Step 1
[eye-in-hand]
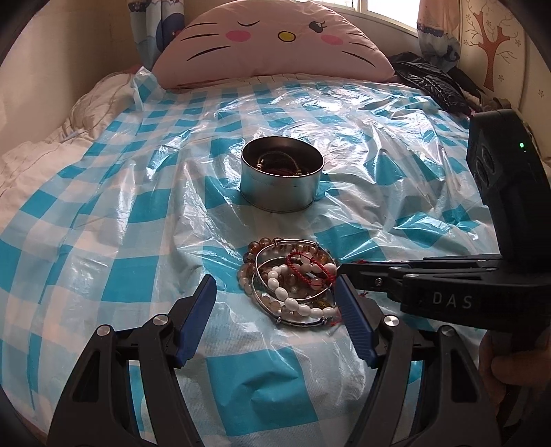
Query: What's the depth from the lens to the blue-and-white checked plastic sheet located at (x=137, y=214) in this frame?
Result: approx. 9.1 inches
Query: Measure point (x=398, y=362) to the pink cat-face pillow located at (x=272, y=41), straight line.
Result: approx. 38.1 inches
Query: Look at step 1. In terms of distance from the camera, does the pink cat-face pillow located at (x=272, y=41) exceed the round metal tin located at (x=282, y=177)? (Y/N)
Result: Y
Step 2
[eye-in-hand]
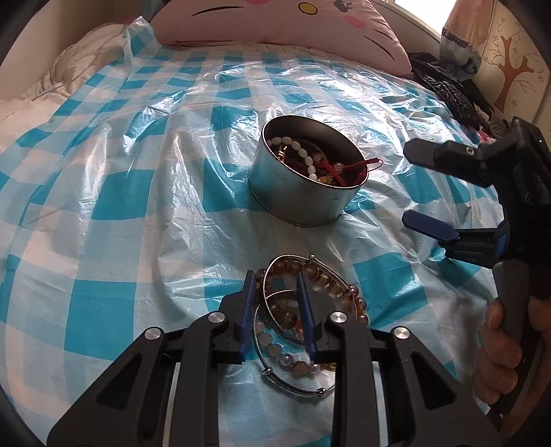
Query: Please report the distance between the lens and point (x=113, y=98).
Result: approx. 10.1 inches
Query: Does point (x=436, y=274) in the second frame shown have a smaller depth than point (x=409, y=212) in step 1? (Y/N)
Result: Y
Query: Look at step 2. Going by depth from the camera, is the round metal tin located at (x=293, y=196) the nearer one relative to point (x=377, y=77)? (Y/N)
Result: Y
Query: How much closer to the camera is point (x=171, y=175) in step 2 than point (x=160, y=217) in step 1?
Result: 2.5 inches
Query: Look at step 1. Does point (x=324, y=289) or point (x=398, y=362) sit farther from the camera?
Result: point (x=324, y=289)
